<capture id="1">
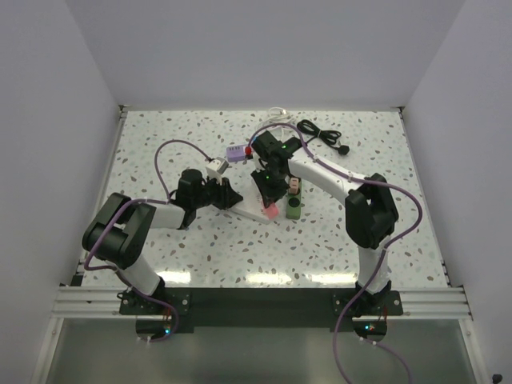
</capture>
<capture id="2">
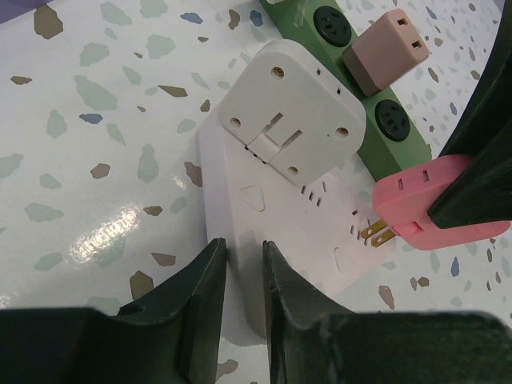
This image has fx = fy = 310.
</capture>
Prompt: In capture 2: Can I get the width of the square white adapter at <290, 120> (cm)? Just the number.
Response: 6.3

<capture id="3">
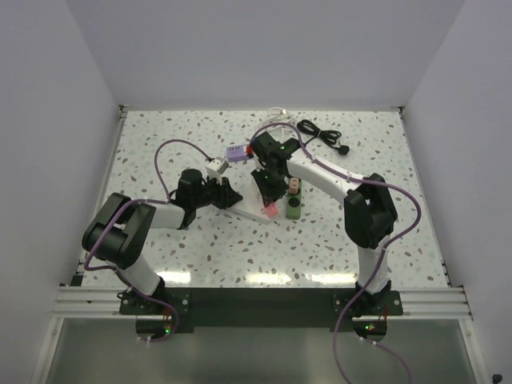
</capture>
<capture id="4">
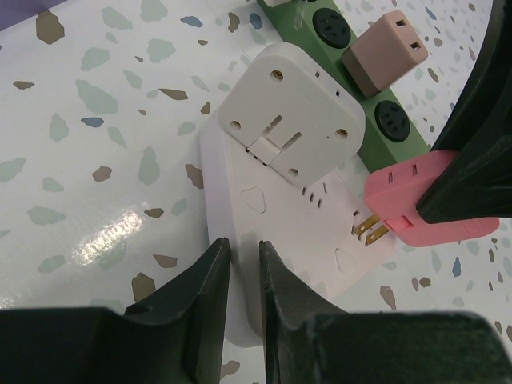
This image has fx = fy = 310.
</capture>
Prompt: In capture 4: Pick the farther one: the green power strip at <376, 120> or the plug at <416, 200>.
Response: green power strip

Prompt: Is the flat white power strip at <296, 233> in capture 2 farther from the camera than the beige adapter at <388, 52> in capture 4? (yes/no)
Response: no

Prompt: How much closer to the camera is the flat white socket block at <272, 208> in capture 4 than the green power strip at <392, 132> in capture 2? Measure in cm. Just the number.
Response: 7.8

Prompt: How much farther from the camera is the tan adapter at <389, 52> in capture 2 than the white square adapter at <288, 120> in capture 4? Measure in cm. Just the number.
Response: 6.1

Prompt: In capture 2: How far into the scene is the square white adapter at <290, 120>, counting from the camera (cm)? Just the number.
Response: 14.7

